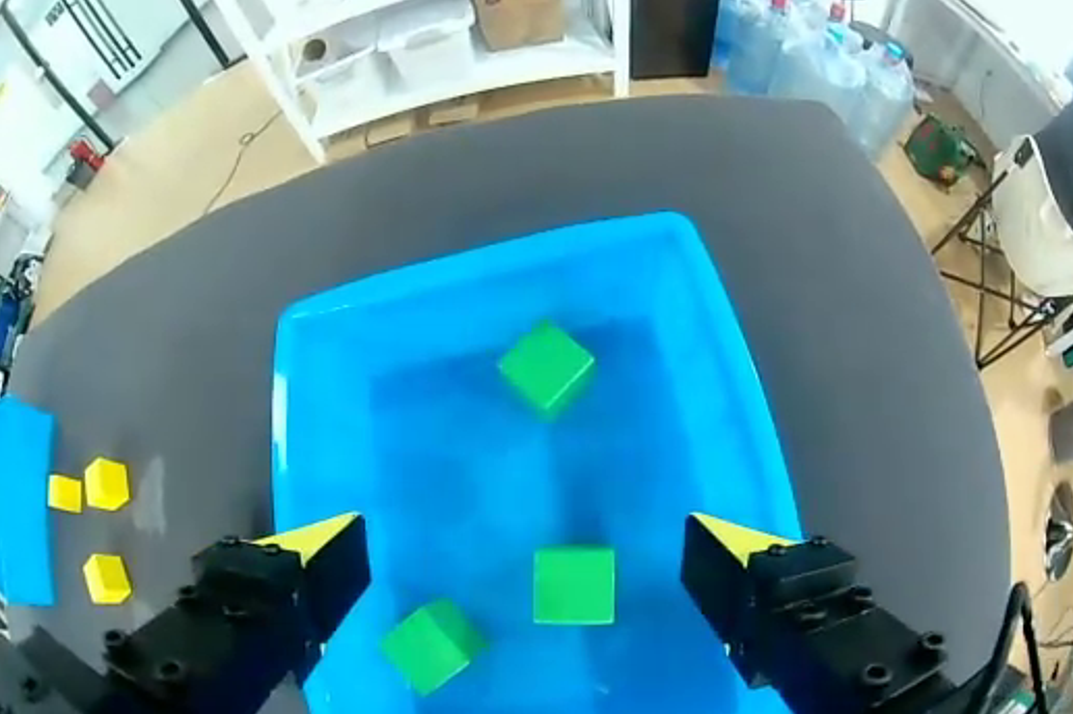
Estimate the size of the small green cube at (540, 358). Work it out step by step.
Real span ≈ 3.2 cm
Edges: (521, 339), (575, 394)
Apparent span = √((575 − 521)² + (394 − 339)²) = 77 px
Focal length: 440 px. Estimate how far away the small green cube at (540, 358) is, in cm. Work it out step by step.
Distance from the camera = focal length × real span / apparent span = 440 × 3.2 / 77 = 18.3 cm
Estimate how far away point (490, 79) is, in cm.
117.1
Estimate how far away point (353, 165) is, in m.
0.290
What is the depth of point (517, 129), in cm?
28.1
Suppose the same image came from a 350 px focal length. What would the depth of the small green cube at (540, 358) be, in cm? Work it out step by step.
Distance from the camera = focal length × real span / apparent span = 350 × 3.2 / 77 = 14.5 cm
